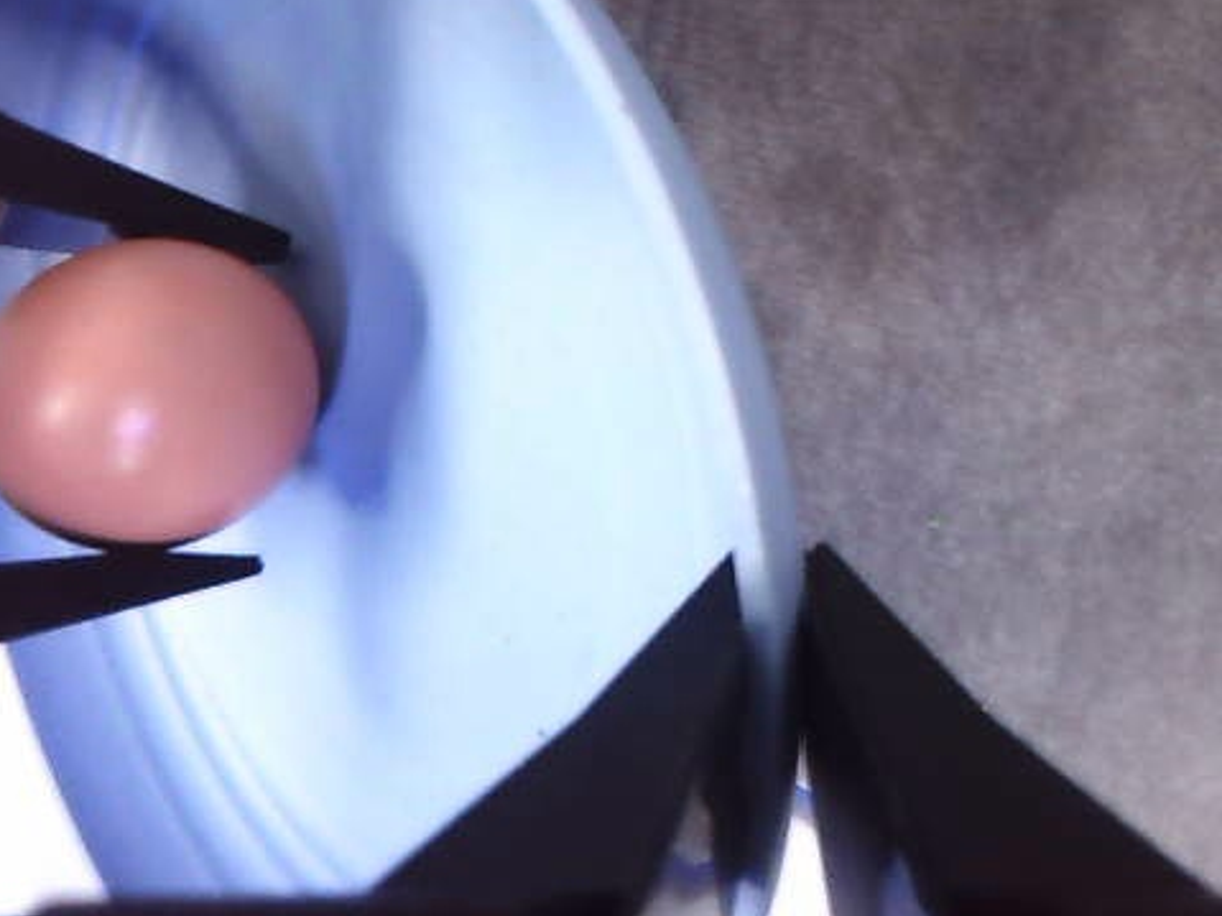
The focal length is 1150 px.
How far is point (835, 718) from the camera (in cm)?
9.1
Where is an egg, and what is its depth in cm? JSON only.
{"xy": [146, 376], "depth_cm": 15.6}
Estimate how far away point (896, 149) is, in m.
0.236
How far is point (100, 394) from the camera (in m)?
0.153
